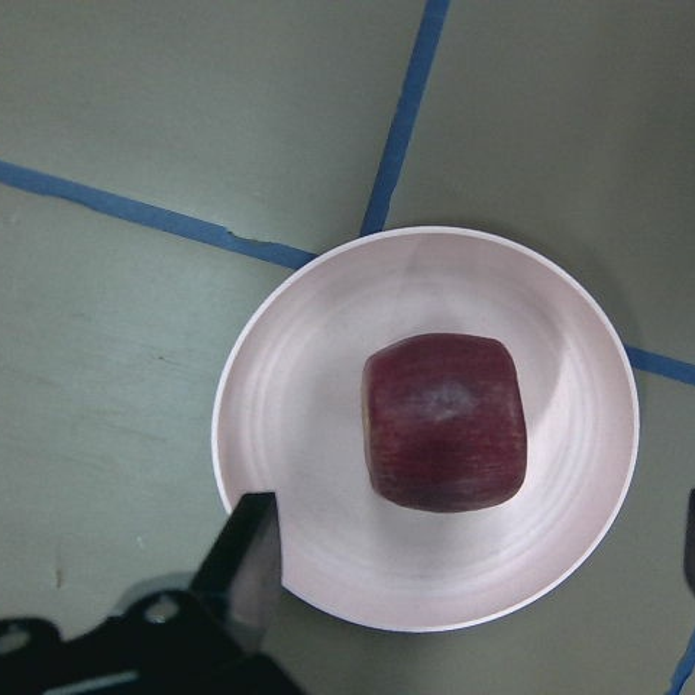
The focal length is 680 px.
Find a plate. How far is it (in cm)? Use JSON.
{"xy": [377, 563], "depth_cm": 34.4}
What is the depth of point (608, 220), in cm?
31.9
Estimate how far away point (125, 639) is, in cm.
9.3
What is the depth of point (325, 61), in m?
0.296
